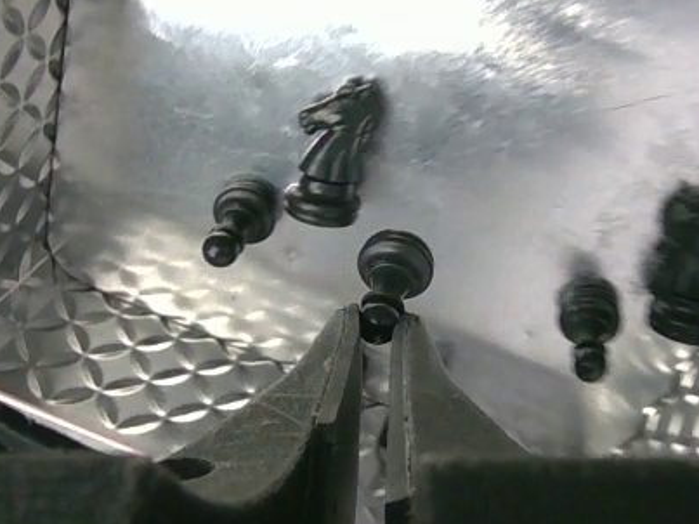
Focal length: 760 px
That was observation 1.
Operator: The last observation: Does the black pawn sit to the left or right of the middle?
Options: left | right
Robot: left
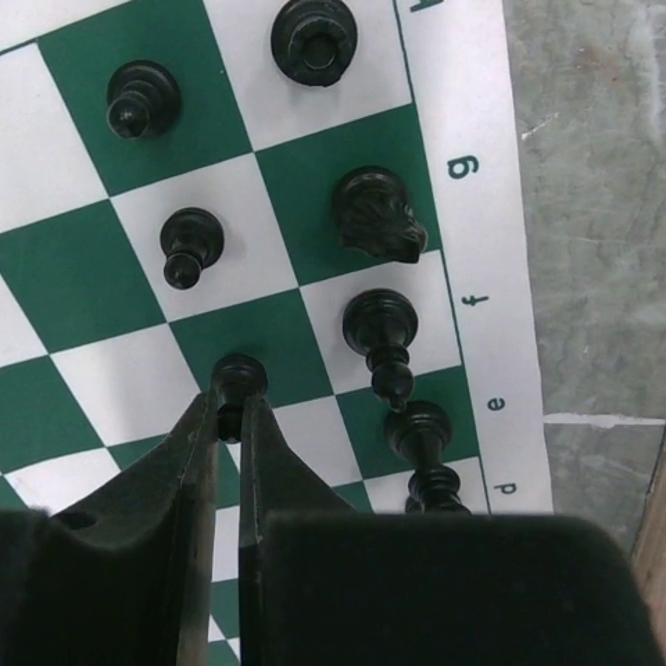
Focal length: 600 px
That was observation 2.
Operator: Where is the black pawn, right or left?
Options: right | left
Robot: left
